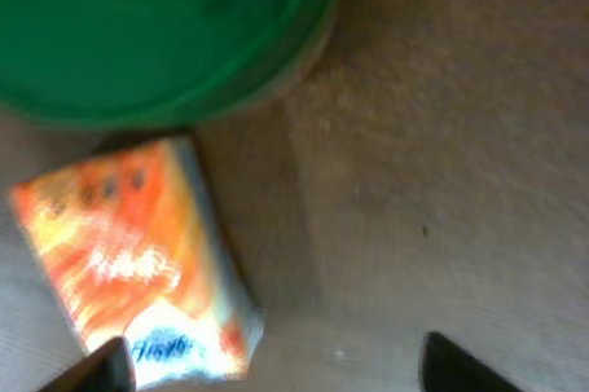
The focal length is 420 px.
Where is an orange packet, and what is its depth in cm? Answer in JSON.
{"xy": [115, 214], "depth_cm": 11.6}
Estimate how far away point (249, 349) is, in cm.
13.8
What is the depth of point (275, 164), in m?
0.137
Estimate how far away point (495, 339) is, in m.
0.144
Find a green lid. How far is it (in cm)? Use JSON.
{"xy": [99, 51], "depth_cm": 13.0}
